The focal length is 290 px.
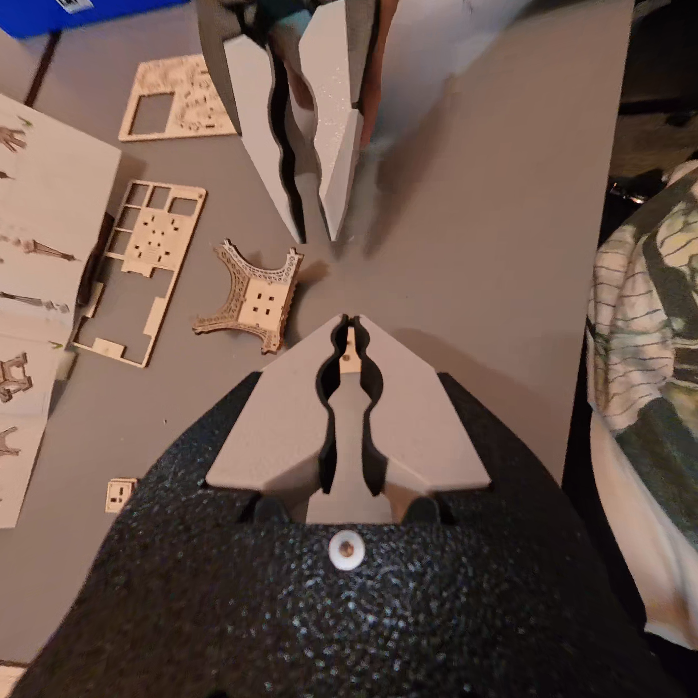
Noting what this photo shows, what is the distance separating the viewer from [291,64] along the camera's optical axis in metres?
0.168

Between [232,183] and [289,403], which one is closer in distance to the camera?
[289,403]

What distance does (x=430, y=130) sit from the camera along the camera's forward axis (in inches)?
8.82

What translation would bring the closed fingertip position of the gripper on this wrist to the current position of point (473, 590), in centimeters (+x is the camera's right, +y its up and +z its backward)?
(1.9, -5.2, 10.7)

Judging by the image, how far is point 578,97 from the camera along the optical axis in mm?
202

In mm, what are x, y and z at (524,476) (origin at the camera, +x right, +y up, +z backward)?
(40, -29, -66)

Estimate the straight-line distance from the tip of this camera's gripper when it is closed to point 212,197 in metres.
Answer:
0.203

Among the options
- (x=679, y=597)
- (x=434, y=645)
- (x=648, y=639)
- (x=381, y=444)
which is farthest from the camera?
(x=648, y=639)

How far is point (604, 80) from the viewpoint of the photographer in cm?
20.0

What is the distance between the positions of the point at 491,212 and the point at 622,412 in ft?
0.510

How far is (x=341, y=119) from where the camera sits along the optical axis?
0.491 feet

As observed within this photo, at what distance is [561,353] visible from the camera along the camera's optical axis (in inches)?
7.10

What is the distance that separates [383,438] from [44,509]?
338mm

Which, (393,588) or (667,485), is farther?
(667,485)

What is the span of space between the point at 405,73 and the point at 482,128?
3.28 inches

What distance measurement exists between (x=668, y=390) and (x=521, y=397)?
0.266ft

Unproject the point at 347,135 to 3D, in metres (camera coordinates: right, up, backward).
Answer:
(-0.001, 0.111, -0.153)

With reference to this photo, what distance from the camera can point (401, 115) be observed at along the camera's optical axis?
0.761ft

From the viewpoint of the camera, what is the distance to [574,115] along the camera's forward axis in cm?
20.1

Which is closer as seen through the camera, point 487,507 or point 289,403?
point 487,507

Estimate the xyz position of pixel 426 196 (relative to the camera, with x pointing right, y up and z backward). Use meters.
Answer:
(0.057, 0.113, -0.217)

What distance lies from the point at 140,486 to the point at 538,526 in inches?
3.24

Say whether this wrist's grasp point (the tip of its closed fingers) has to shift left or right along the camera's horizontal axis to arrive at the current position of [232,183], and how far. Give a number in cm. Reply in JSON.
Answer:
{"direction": "left", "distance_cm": 10.4}

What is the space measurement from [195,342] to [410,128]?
242mm

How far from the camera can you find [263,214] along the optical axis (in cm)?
24.7

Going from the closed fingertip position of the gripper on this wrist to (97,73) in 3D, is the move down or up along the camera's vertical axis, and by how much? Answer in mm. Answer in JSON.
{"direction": "up", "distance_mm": 291}

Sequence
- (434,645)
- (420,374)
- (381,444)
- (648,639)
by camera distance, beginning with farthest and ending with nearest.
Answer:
(648,639), (420,374), (381,444), (434,645)
